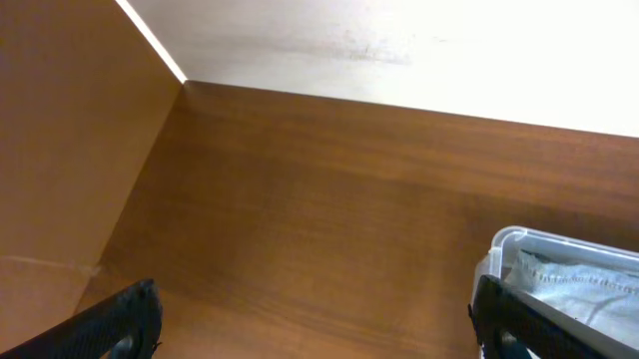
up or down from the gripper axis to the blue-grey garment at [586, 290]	down
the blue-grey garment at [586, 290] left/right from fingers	12.2 inches right
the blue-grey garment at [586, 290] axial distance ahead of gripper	8.3 inches
